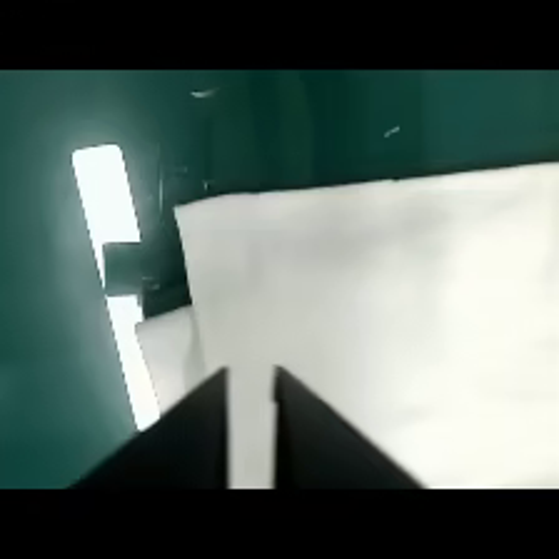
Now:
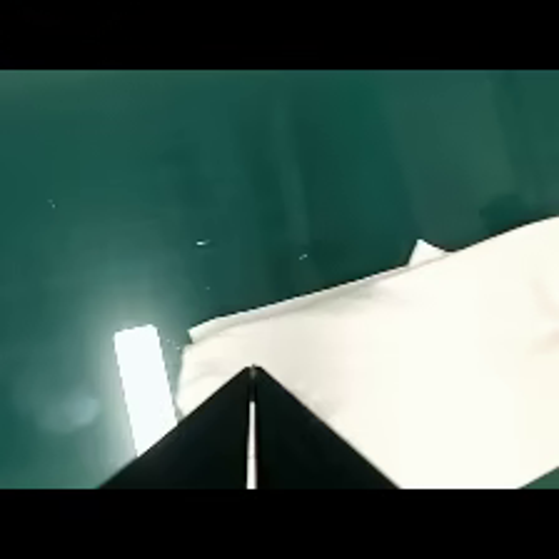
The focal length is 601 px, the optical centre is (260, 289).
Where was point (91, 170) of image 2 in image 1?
out of view
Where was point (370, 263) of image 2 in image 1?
[512, 152]
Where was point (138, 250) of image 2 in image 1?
[83, 102]
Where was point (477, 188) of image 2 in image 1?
out of view
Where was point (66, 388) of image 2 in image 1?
out of view
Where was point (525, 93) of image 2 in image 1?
out of view
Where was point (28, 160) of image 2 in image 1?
out of view
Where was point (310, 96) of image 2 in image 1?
out of view
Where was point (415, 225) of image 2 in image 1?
out of view
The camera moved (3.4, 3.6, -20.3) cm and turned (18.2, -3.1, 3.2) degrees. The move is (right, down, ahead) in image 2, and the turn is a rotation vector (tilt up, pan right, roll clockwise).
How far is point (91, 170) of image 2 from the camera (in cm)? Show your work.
In image 1: out of view, so can't triangulate
Estimated depth ≈ 44.9 cm
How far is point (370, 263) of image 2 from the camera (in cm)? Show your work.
In image 1: (512, 152)
Lens distortion: small
With the camera's turn undone = (512, 152) rotated by (-18.2, 3.1, -3.2) degrees = (542, 330)
Disparity in x = 542 − 370 = 172 px
Pixels from centre = 542 − 260 = 282 px
Depth = (focal length × move right − pixels from centre × move ahead) ÷ disparity = (601 × 3.4 − 282 × (-20.3)) ÷ 172 = (2043.4 − (-5724.6)) ÷ 172 = 7768 ÷ 172 = 45.2 cm
